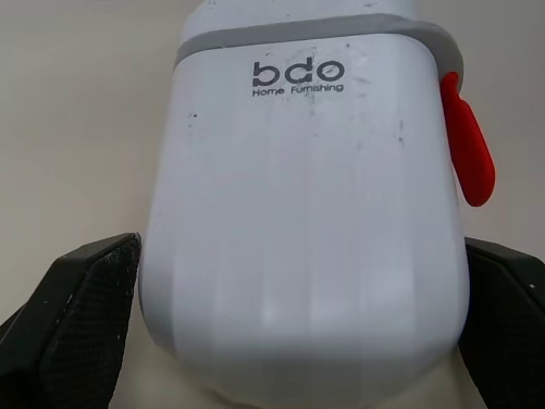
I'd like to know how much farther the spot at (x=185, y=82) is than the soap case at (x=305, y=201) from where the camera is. Around 24 mm
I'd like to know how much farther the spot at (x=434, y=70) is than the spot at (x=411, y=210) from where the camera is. Around 23 mm
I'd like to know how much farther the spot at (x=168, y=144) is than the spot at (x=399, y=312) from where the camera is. Around 24 mm
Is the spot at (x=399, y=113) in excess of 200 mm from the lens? Nope
